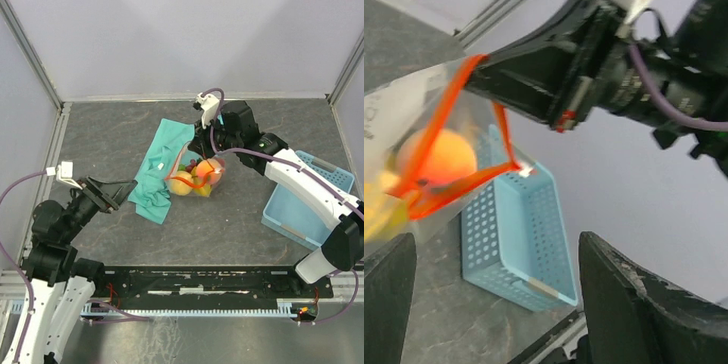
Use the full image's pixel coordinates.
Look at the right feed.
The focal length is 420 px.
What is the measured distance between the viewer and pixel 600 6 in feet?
0.962

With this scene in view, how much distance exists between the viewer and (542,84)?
0.325 m

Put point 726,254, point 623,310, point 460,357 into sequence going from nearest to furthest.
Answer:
point 623,310, point 460,357, point 726,254

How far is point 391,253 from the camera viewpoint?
0.113m

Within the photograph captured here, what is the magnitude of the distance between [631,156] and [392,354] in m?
0.824

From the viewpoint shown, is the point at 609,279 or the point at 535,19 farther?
the point at 535,19

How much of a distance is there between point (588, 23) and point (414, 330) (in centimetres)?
40.1

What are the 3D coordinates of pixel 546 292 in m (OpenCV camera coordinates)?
(0.000, 0.171, 0.645)

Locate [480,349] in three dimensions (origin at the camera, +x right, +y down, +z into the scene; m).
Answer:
(-0.093, 0.237, 0.577)

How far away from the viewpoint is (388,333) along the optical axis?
106 mm

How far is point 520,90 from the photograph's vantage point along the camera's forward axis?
12.83 inches

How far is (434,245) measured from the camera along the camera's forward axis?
1.945 ft

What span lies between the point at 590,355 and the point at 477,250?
0.215m

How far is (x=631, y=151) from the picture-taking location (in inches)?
35.37

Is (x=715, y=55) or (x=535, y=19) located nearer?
(x=715, y=55)

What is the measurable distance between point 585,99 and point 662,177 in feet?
1.950

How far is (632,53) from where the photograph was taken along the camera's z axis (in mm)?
318

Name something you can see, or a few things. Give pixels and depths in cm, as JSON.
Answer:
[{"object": "orange zip strip", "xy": [436, 132], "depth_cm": 29.1}]
